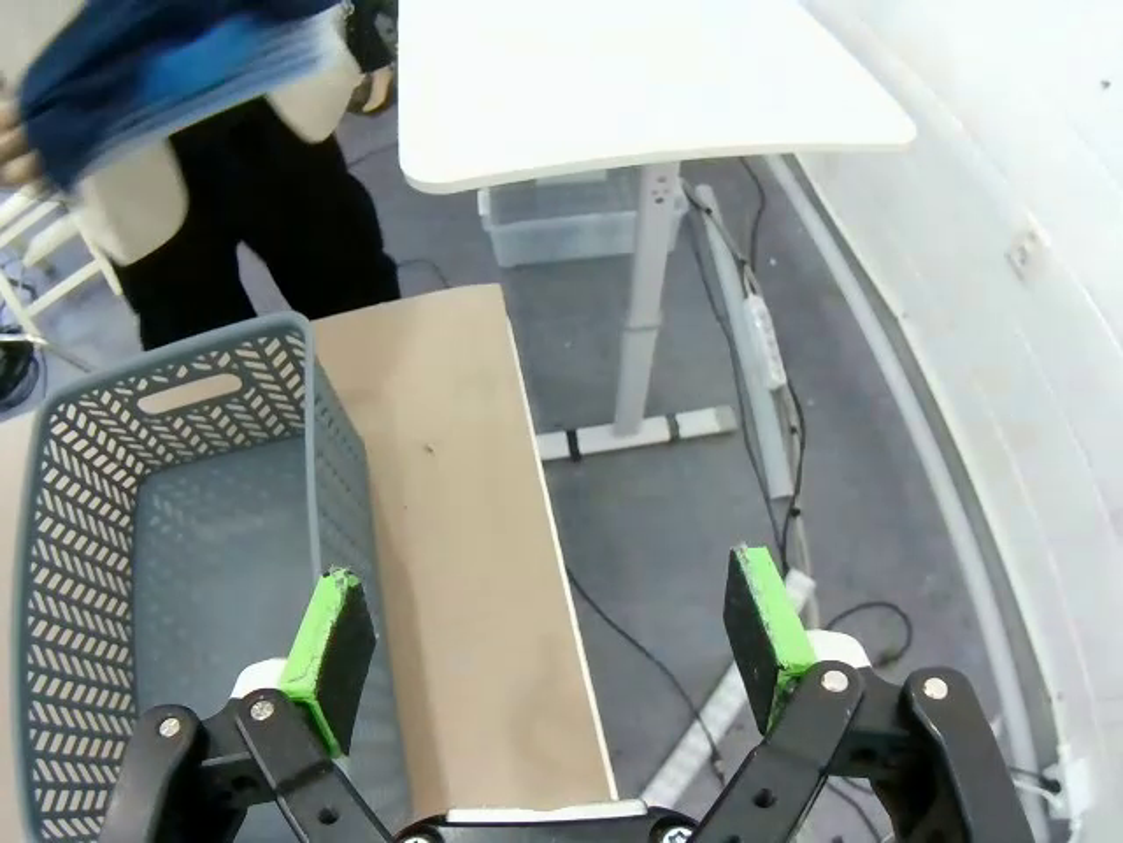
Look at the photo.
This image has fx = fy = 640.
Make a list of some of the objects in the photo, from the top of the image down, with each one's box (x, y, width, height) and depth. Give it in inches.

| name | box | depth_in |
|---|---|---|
| white table | [398, 0, 516, 458] | 25.3 |
| clear plastic bin | [477, 169, 162, 100] | 61.5 |
| white power strip | [744, 293, 44, 99] | 59.9 |
| gray plastic basket | [14, 314, 395, 527] | 16.8 |

